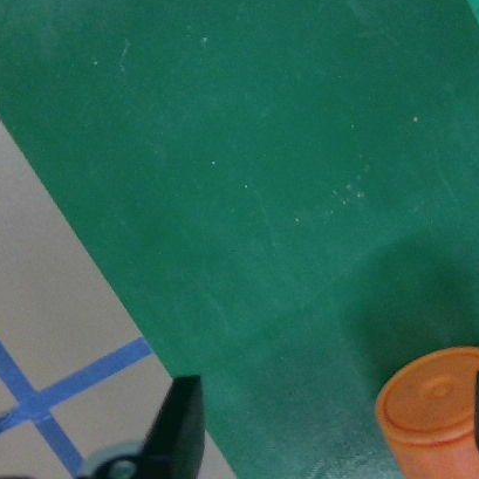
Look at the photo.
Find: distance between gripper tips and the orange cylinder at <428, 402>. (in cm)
3.8 centimeters
